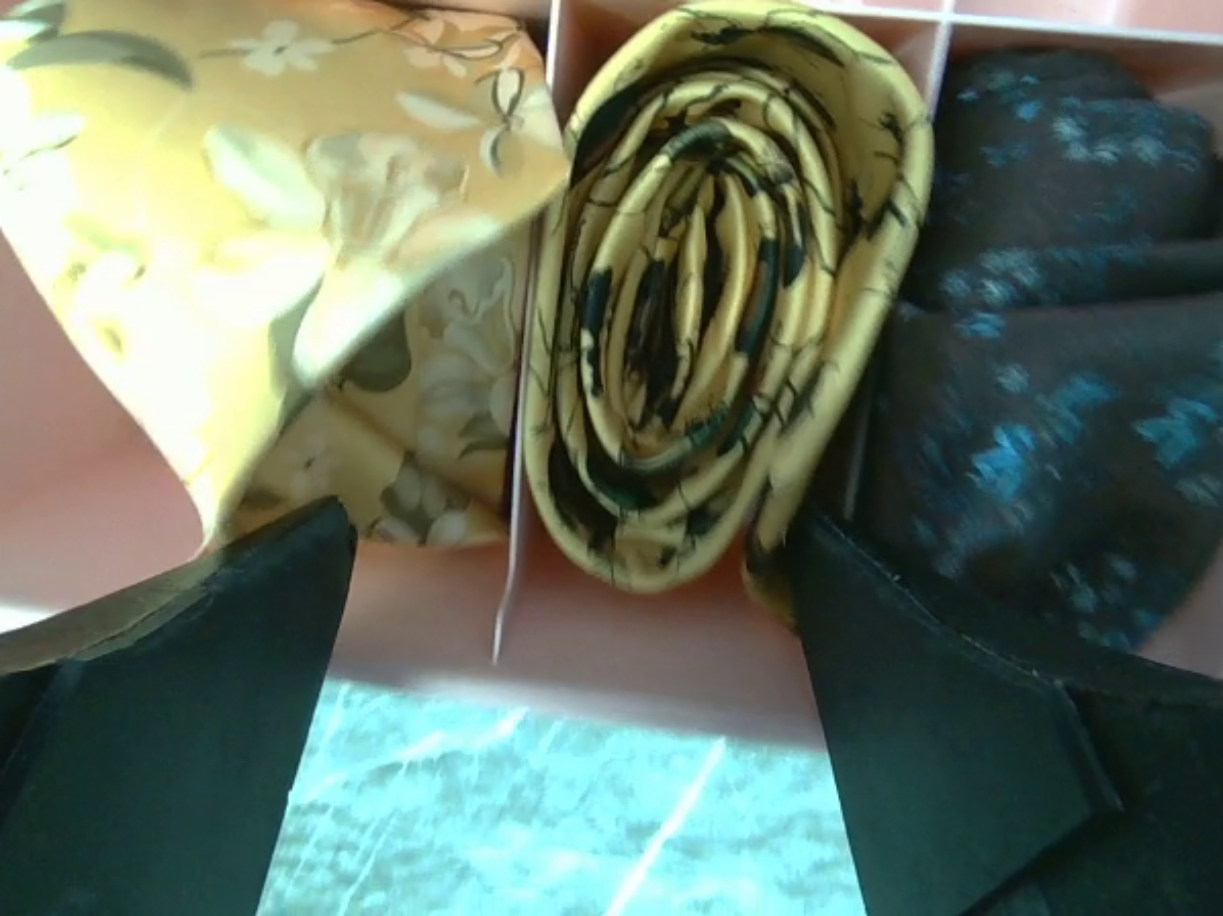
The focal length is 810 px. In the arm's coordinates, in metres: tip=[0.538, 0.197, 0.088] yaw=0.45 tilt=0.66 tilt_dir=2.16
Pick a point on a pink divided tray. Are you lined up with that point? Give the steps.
Pink divided tray: at (54, 508)
Where the gripper would land if it went straight down: (565, 520)
Offset right in the picture ≈ -0.115 m
Offset up in the picture ≈ -0.006 m
Picture right, in the arm's axes = (cos(yaw), sin(yaw)) = (cos(0.45), sin(0.45)) = (0.900, 0.435)
Picture up, in the arm's axes = (-sin(yaw), cos(yaw)) = (-0.435, 0.900)
Move = offset right × picture right + offset up × picture up = -0.115 × (0.900, 0.435) + (-0.006) × (-0.435, 0.900) = (-0.101, -0.055) m
New position = tip + move = (0.538, 0.197) + (-0.101, -0.055) = (0.437, 0.142) m
Distance to move = √((-0.101)² + (-0.055)²) = 0.115 m
Lined up (within 0.02 m)? 0.115 ≥ 0.02, so no
